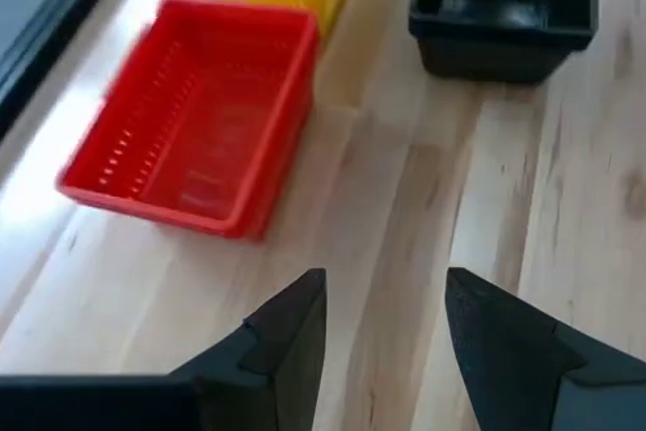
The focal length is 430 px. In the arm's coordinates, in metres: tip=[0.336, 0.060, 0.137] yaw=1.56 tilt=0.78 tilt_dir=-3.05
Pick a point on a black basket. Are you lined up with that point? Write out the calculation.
Black basket: at (499, 26)
Going straight down, the gripper lands at: (398, 357)
Offset right in the image ≈ 0.073 m
Offset up in the image ≈ 0.188 m
Image right, in the arm's axes = (cos(yaw), sin(yaw)) = (cos(1.56), sin(1.56)) = (0.011, 1.000)
Image up, in the arm's axes = (-sin(yaw), cos(yaw)) = (-1.000, 0.011)
Move = offset right × image right + offset up × image up = 0.073 × (0.011, 1.000) + 0.188 × (-1.000, 0.011) = (-0.187, 0.075) m
New position = tip + move = (0.336, 0.060) + (-0.187, 0.075) = (0.149, 0.135) m
Distance to move = √((-0.187)² + 0.075²) = 0.201 m
Lined up (within 0.02 m)? 0.201 ≥ 0.02, so no
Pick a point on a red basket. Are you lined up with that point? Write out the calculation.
Red basket: at (182, 159)
Going straight down, the gripper lands at: (398, 357)
Offset right in the image ≈ -0.147 m
Offset up in the image ≈ 0.135 m
Image right, in the arm's axes = (cos(yaw), sin(yaw)) = (cos(1.56), sin(1.56)) = (0.011, 1.000)
Image up, in the arm's axes = (-sin(yaw), cos(yaw)) = (-1.000, 0.011)
Move = offset right × image right + offset up × image up = -0.147 × (0.011, 1.000) + 0.135 × (-1.000, 0.011) = (-0.137, -0.146) m
New position = tip + move = (0.336, 0.060) + (-0.137, -0.146) = (0.199, -0.086) m
Distance to move = √((-0.137)² + (-0.146)²) = 0.200 m
Lined up (within 0.02 m)? 0.200 ≥ 0.02, so no
